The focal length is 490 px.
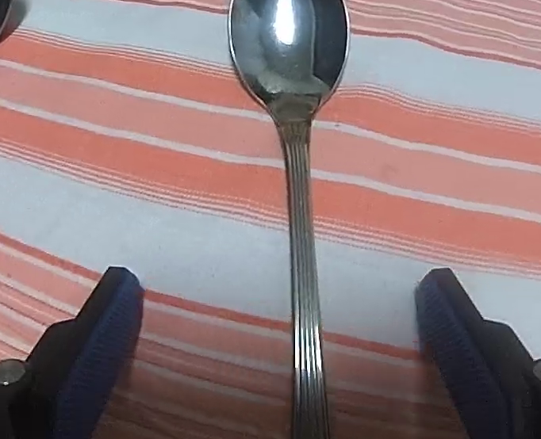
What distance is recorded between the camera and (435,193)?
5.33 inches

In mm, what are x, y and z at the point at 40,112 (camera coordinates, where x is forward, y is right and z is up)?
(152, -80, 34)

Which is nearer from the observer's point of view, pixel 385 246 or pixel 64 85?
pixel 385 246

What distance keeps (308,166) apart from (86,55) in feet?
0.30

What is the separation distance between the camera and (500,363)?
0.08 meters

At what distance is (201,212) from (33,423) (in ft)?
0.25

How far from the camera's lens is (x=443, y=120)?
14.6 centimetres

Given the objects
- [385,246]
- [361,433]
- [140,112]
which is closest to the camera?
[361,433]

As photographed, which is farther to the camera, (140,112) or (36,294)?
(140,112)

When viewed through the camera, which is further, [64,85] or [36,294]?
[64,85]

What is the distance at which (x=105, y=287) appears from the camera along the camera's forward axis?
10.7 cm

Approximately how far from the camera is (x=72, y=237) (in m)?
0.13

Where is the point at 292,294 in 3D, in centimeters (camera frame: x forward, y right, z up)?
(12.4, 0.6, -1.9)

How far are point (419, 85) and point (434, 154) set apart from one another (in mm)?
28

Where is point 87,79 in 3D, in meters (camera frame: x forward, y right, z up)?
(0.157, -0.064, 0.047)

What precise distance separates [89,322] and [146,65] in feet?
0.33

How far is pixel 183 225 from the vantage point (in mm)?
133

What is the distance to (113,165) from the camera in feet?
0.47

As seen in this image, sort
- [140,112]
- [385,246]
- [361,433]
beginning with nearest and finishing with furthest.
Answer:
1. [361,433]
2. [385,246]
3. [140,112]

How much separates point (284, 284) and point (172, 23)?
10.7 centimetres

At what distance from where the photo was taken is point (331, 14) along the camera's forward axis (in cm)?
14.6

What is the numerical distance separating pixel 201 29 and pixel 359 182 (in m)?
0.08

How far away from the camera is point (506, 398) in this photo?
7.4cm
